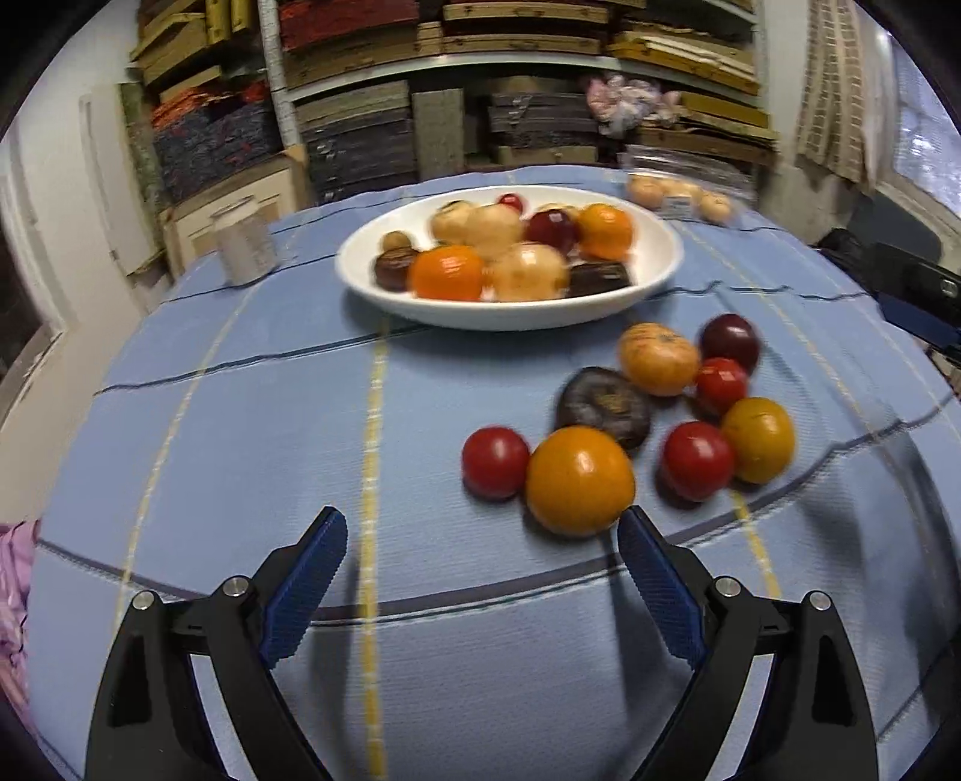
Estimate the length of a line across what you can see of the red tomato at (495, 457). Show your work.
Actual size ≈ 3.1 cm
Endpoints: (487, 502), (501, 426)
Size in pixels = √((501 - 487)² + (502 - 426)²) = 77 px
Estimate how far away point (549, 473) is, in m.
0.121
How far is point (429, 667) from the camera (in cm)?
10.3
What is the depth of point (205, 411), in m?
0.197
